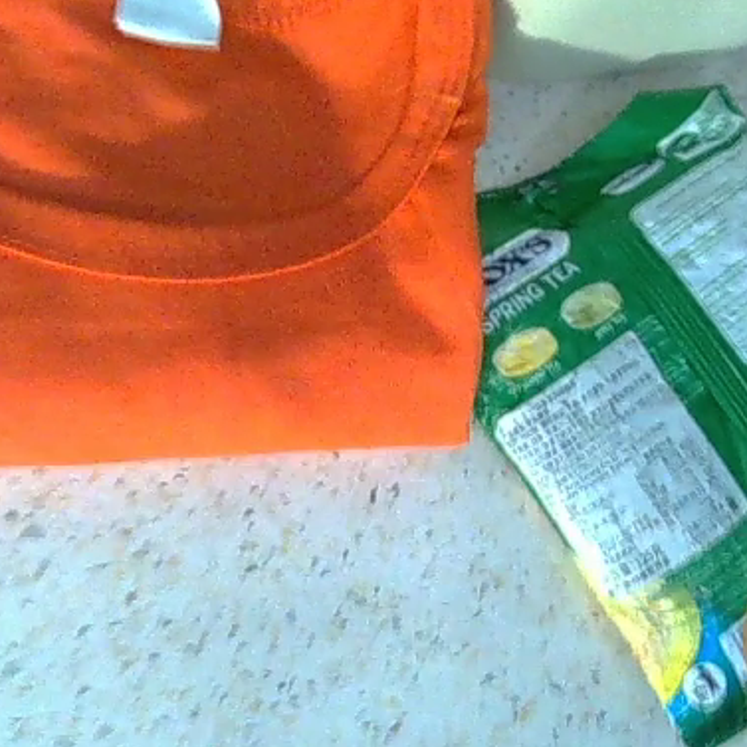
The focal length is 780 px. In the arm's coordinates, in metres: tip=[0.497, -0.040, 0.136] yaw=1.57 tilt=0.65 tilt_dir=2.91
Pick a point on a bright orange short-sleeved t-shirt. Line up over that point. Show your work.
Bright orange short-sleeved t-shirt: at (72, 274)
Where the gripper would land: (279, 522)
Error right in the image: about -0.054 m
Error up in the image: about 0.063 m
Image right, in the arm's axes = (cos(yaw), sin(yaw)) = (cos(1.57), sin(1.57)) = (0.001, 1.000)
Image up, in the arm's axes = (-sin(yaw), cos(yaw)) = (-1.000, 0.001)
Move = error right * image right + error up * image up = -0.054 * (0.001, 1.000) + 0.063 * (-1.000, 0.001) = (-0.063, -0.054) m
New position = tip + move = (0.497, -0.040) + (-0.063, -0.054) = (0.434, -0.094) m
Length of the move = sqrt((-0.063)^2 + (-0.054)^2) = 0.083 m
Lined up before the move (within 0.02 m)? 0.083 >= 0.02, so no
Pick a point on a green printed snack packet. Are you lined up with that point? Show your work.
Green printed snack packet: at (664, 434)
Where the gripper would land: (279, 522)
Error right in the image: about 0.105 m
Error up in the image: about 0.023 m
Image right, in the arm's axes = (cos(yaw), sin(yaw)) = (cos(1.57), sin(1.57)) = (0.001, 1.000)
Image up, in the arm's axes = (-sin(yaw), cos(yaw)) = (-1.000, 0.001)
Move = error right * image right + error up * image up = 0.105 * (0.001, 1.000) + 0.023 * (-1.000, 0.001) = (-0.023, 0.105) m
New position = tip + move = (0.497, -0.040) + (-0.023, 0.105) = (0.474, 0.065) m
Length of the move = sqrt((-0.023)^2 + 0.105^2) = 0.107 m
Lined up (within 0.02 m)? 0.107 >= 0.02, so no
